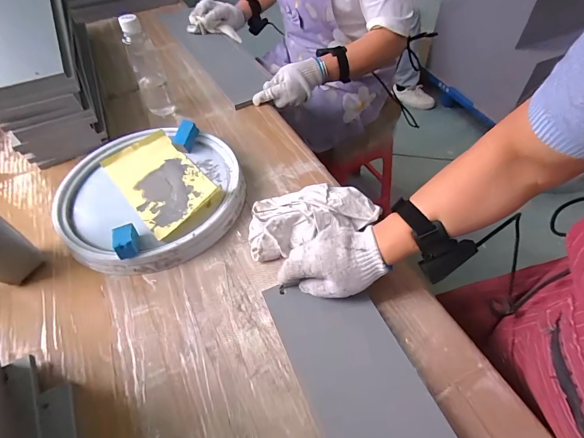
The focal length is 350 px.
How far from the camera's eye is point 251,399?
40.4 cm

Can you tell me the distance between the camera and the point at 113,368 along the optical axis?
447mm

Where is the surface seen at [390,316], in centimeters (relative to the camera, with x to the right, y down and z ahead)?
(13.0, 12.7, 44.7)

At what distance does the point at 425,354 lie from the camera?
1.378 feet

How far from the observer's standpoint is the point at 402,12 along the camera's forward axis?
2.457 ft

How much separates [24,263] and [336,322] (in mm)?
453

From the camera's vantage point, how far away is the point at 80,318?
1.595ft

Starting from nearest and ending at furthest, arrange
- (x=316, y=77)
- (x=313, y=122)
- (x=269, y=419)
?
(x=269, y=419), (x=316, y=77), (x=313, y=122)

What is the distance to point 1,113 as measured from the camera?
605 millimetres

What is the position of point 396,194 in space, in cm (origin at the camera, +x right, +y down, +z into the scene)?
(61.0, -14.6, 197.4)

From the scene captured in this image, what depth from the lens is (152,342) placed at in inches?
18.04

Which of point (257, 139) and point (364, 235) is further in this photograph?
point (257, 139)

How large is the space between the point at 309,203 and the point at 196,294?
0.21 metres

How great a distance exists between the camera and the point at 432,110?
2.15 m

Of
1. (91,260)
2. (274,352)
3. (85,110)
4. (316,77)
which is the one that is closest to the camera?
(274,352)

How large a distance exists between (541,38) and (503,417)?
1.80m

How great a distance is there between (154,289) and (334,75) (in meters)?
0.60

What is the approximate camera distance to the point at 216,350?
17.44 inches

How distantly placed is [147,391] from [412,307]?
345 millimetres

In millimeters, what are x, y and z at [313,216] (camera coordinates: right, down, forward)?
(33, -3, 507)

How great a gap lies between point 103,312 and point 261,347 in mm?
229

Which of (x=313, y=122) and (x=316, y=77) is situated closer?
(x=316, y=77)

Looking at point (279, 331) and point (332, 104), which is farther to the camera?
point (332, 104)
